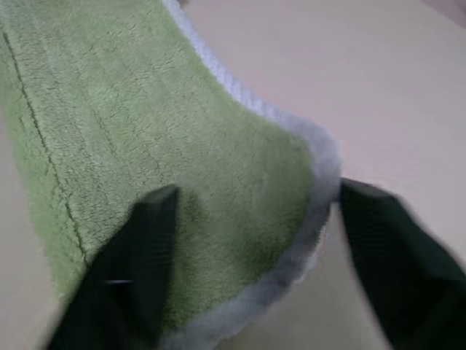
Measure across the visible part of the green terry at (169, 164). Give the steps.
Physical span: about 11.3 cm
Opposite edges: (18, 164), (311, 164)
Span in pixels = 311 - 18 = 293 px
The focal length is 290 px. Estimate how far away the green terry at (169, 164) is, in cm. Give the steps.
Depth = focal length * physical span / span in pixels = 290 * 11.3 / 293 = 11.2 cm
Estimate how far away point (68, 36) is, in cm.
14.4
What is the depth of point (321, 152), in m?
0.110
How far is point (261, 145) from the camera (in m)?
0.119
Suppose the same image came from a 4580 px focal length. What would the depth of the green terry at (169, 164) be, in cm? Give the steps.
Depth = focal length * physical span / span in pixels = 4580 * 11.3 / 293 = 176.6 cm
